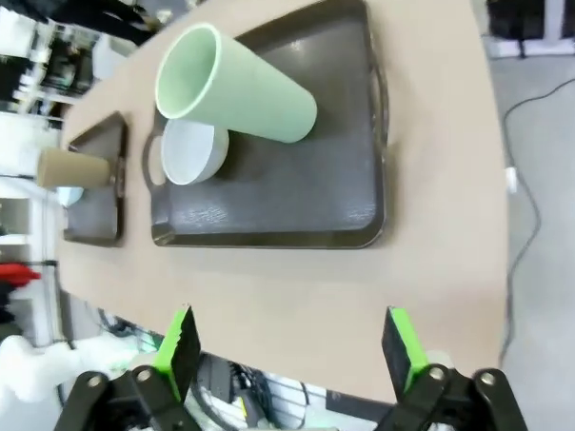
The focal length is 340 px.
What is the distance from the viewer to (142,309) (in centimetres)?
60.1

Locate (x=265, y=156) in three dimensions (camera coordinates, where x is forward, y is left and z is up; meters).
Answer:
(0.417, 0.027, 0.072)

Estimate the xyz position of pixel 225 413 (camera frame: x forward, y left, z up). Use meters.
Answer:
(0.662, 0.136, -0.435)

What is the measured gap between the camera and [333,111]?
363 mm

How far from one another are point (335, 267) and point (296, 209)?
0.079 meters

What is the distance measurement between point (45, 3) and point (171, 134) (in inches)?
83.62

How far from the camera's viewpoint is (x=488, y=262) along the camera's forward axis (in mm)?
267

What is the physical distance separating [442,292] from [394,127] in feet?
0.546

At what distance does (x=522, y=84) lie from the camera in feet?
3.100

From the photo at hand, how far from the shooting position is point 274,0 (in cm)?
43.0

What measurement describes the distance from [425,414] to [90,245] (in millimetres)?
871

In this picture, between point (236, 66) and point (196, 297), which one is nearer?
point (236, 66)

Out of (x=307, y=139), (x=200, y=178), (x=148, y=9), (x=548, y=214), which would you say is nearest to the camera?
(x=307, y=139)

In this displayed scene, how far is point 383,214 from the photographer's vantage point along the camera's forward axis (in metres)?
0.309

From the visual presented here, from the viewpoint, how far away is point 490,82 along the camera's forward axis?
0.877 feet

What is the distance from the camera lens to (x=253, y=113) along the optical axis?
300 mm

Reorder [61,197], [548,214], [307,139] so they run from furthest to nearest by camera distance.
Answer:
[548,214] → [61,197] → [307,139]

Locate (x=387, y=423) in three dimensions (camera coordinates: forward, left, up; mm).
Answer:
(72, -25, -52)

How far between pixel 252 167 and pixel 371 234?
185 millimetres

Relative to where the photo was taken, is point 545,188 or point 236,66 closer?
point 236,66

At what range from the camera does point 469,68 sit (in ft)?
0.916

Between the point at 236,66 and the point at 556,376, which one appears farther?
the point at 556,376

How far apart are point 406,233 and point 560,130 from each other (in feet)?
3.336
